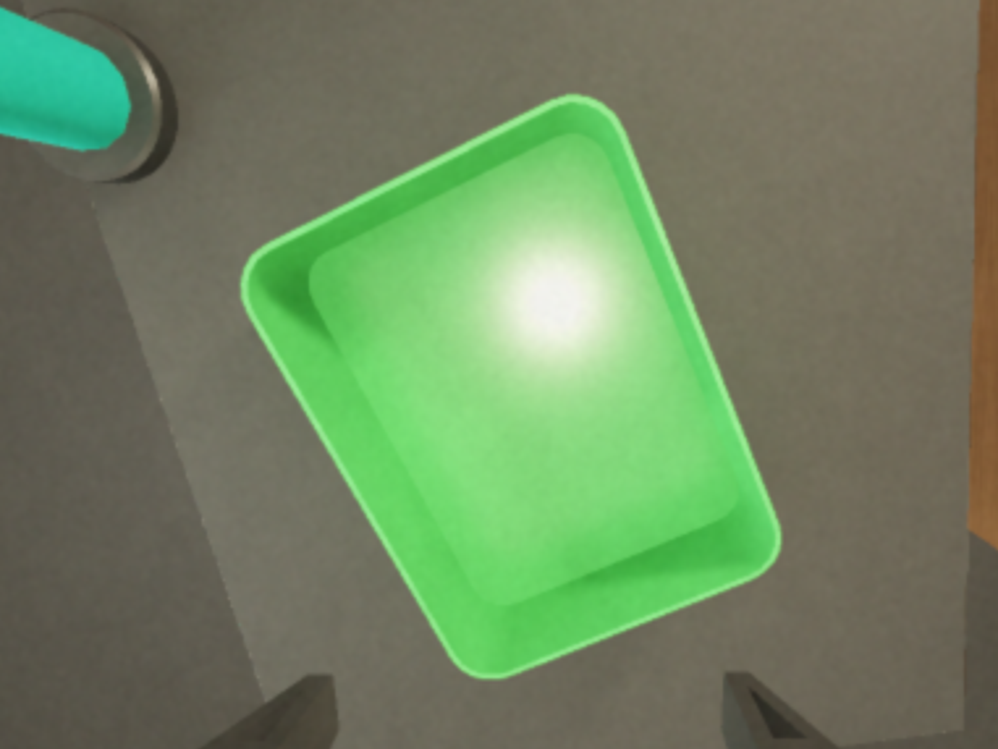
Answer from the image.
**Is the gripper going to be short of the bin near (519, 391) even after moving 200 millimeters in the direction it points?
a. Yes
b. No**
a

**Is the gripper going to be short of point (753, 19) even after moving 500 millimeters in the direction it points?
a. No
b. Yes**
a

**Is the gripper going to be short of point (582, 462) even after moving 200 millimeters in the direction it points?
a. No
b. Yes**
b

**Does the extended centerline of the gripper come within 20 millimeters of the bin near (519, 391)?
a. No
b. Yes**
a

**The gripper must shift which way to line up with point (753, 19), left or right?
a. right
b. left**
a

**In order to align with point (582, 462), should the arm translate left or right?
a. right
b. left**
a

